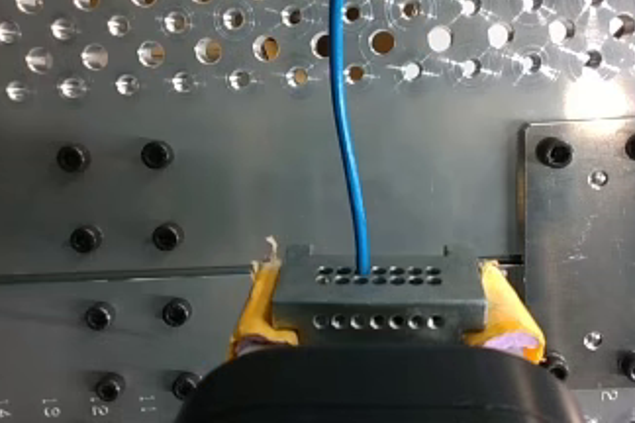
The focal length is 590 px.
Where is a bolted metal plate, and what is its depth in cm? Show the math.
Pixel: (596, 202)
Endpoints: (599, 120), (599, 386)
Size in pixels = 386 − 120 = 266 px
True size ≈ 10.0 cm
Distance = focal length × true size / size in pixels = 590 × 10.0 / 266 = 22.2 cm
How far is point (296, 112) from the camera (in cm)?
20.9
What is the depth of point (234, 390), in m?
0.075
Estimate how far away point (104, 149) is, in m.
0.214
